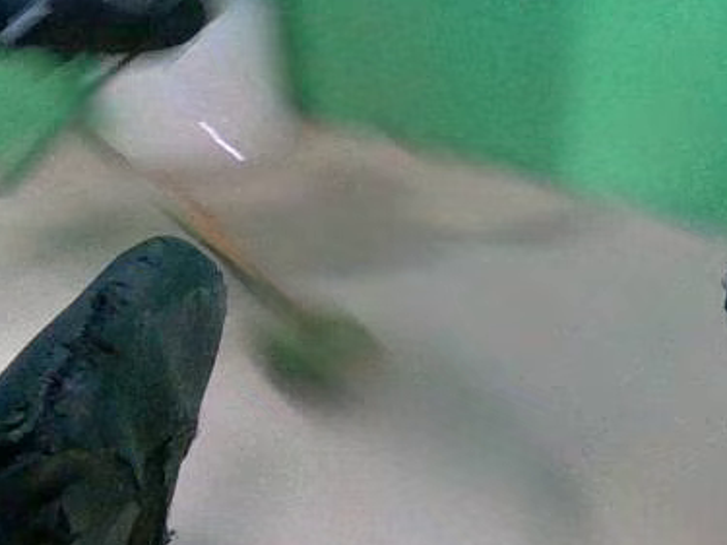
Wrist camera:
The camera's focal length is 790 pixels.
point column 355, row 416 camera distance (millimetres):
297
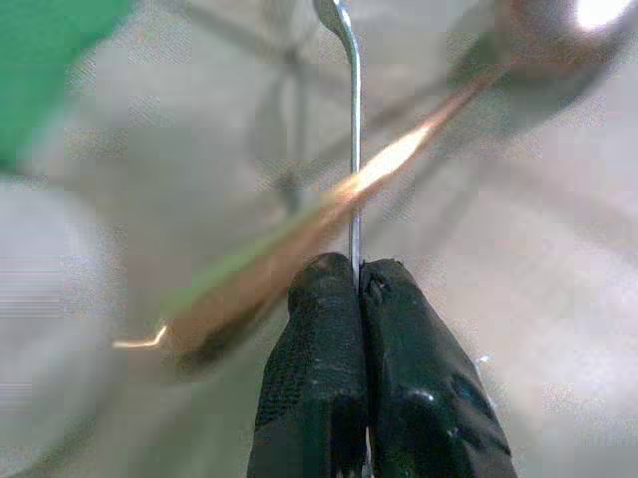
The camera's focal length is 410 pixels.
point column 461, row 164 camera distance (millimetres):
145
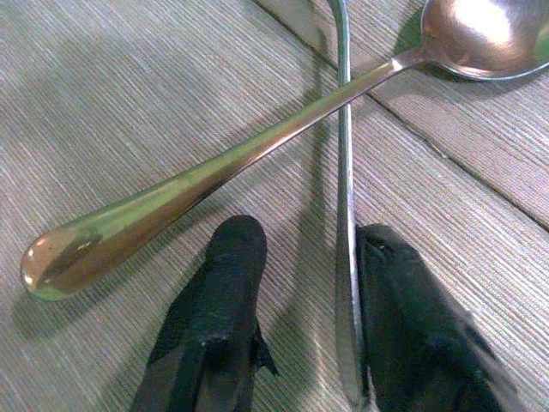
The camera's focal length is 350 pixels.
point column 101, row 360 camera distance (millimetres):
104
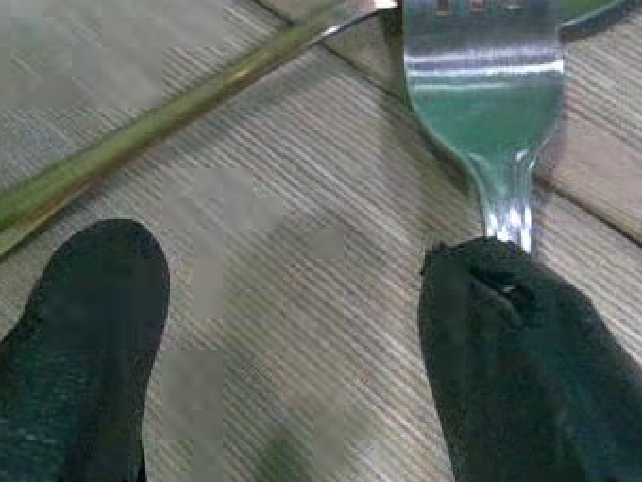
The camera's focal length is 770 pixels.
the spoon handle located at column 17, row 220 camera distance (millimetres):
142
